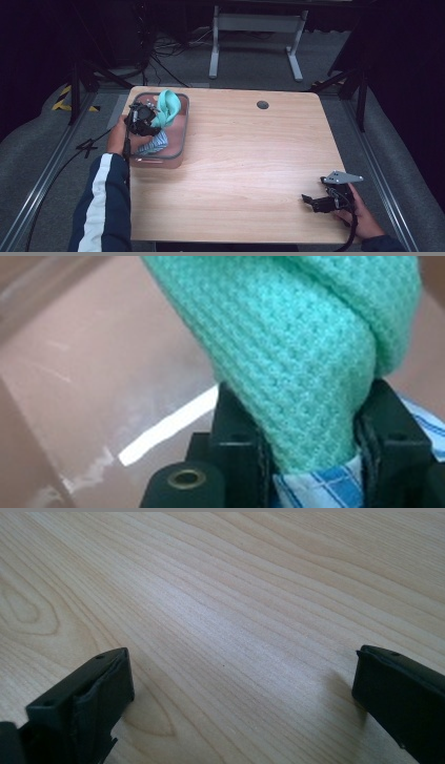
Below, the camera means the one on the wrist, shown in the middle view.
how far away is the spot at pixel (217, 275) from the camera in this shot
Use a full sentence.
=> In camera coordinates, the spot at pixel (217, 275) has a depth of 8.8 centimetres.
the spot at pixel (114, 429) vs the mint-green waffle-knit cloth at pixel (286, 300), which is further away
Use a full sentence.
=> Of the spot at pixel (114, 429) and the mint-green waffle-knit cloth at pixel (286, 300), the one farther from the camera is the spot at pixel (114, 429).
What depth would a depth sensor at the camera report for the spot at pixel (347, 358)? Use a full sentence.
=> The camera sees the spot at pixel (347, 358) at a depth of 8.4 centimetres.
